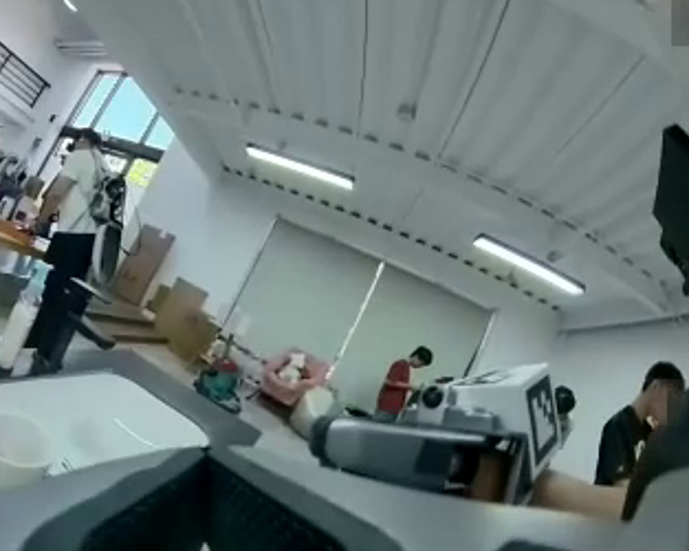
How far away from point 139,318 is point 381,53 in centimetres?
357.1

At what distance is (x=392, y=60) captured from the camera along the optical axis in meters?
1.906

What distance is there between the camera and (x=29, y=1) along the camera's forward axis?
2619mm

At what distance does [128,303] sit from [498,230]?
4.335 m

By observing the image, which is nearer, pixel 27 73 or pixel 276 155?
pixel 276 155

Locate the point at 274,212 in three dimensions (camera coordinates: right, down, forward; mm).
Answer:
(-869, -820, 4252)

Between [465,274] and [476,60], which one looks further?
[465,274]

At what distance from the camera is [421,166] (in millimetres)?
2733

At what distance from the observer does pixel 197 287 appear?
3.965 m

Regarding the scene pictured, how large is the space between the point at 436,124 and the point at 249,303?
9.392 ft

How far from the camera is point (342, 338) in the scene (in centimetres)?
409.6

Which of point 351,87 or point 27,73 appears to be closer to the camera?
point 351,87

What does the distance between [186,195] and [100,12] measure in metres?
2.736

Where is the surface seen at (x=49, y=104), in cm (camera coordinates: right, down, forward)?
(-459.4, -309.7, 372.6)

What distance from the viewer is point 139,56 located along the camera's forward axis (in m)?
2.219

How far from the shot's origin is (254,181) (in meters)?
4.301

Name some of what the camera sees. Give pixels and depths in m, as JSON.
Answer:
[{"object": "cup", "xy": [9, 448], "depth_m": 0.168}]

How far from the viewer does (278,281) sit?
4145mm
